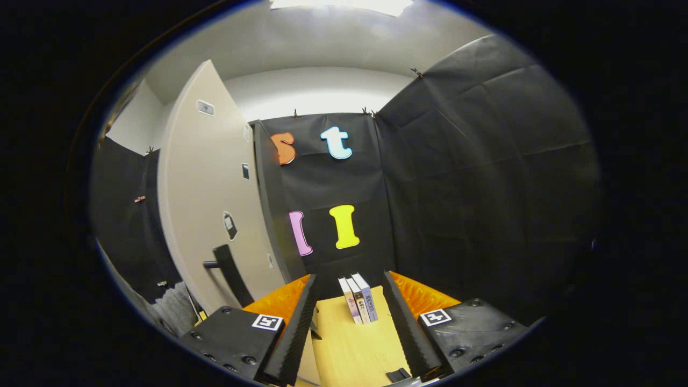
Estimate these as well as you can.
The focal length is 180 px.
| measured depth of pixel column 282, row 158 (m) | 0.966 |
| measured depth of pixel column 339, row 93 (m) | 1.200 |
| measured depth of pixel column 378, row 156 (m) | 1.152 |
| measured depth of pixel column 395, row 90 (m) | 1.365 |
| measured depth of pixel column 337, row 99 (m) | 1.185 |
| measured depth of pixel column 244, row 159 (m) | 0.337 |
